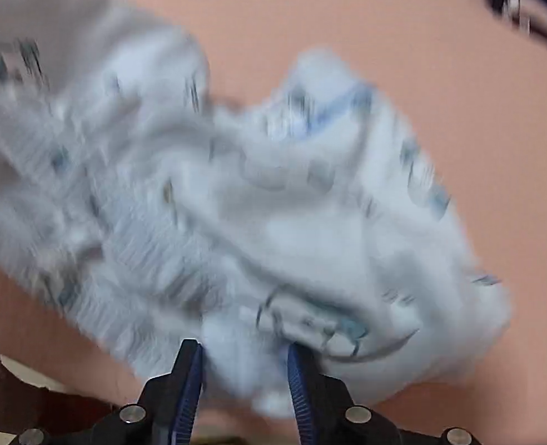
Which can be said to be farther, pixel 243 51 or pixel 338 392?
pixel 243 51

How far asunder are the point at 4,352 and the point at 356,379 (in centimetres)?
22.7

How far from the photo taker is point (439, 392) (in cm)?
13.8

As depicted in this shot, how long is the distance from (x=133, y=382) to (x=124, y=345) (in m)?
0.050

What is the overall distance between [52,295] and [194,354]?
70 mm

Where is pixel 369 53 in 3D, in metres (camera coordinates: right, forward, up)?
(0.069, 0.217, 0.121)

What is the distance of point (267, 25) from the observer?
9.36 inches

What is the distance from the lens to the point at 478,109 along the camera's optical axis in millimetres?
192

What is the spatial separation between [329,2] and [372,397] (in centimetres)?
28.2

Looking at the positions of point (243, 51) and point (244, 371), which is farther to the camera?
point (243, 51)

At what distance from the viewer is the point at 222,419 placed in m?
0.138

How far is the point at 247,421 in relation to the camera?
13.7cm

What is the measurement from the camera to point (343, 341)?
102 millimetres

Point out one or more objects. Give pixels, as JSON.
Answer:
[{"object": "blurred trousers", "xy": [220, 211]}]

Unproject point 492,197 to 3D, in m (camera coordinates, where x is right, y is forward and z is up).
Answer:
(0.126, 0.170, 0.018)

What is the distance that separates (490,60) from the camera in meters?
0.209

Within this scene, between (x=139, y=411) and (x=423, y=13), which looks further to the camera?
(x=423, y=13)

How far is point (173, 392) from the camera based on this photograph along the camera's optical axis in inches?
3.07
